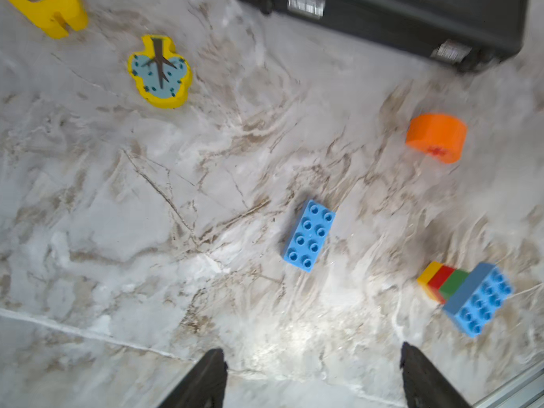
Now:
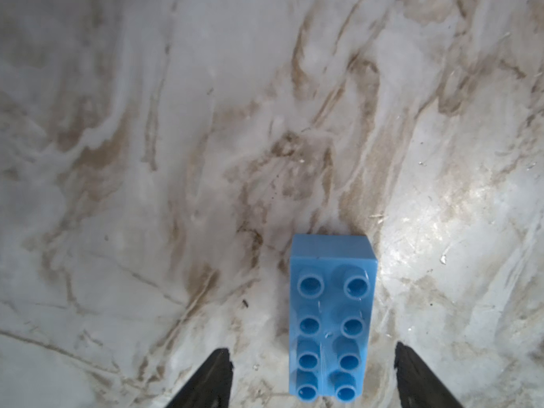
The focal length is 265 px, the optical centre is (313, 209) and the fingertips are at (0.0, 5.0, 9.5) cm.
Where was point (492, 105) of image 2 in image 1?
[379, 186]
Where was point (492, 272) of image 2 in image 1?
[367, 248]
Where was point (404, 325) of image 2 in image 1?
[330, 259]
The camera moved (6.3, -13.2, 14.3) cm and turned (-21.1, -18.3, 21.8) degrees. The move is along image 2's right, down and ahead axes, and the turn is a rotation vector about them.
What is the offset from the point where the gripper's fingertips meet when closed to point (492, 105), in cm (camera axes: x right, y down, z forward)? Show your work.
Match in image 1: (379, 186)
Lens distortion: small
Without the rotation = (379, 186) rotated by (21.1, 18.3, -21.8) degrees = (456, 18)
Shift in y = 18 − 105 = -87 px
Pixels from centre = 18 − 209 = -191 px
Depth = (focal length × move down − pixels from centre × move ahead) ÷ shift = (265 × (-13.2) − (-191) × 14.3) ÷ (-87) = (-3498 − (-2731.3)) ÷ (-87) = -766.7 ÷ (-87) = 8.8 cm
Right of the camera ≈ 6.0 cm
Down from the camera ≈ -3.3 cm
From the fingertips = (right, down, depth) − fingertips = (6.0, -3.3, 8.8) − (0.0, 5.0, 9.5) = (6.0, -8.3, -0.7) cm
Between the fingers? no
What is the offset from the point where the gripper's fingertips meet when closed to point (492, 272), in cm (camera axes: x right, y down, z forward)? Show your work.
Match in image 1: (367, 248)
Lens distortion: small
Without the rotation = (367, 248) rotated by (21.1, 18.3, -21.8) degrees = (460, 104)
Shift in y = 104 − 272 = -168 px
Pixels from centre = 104 − 209 = -105 px
Depth = (focal length × move down − pixels from centre × move ahead) ÷ shift = (265 × (-13.2) − (-105) × 14.3) ÷ (-168) = (-3498 − (-1501.5)) ÷ (-168) = -1996.5 ÷ (-168) = 11.9 cm
Right of the camera ≈ 8.0 cm
Down from the camera ≈ 2.6 cm
From the fingertips = (right, down, depth) − fingertips = (8.0, 2.6, 11.9) − (0.0, 5.0, 9.5) = (8.0, -2.4, 2.4) cm
Between the fingers? no
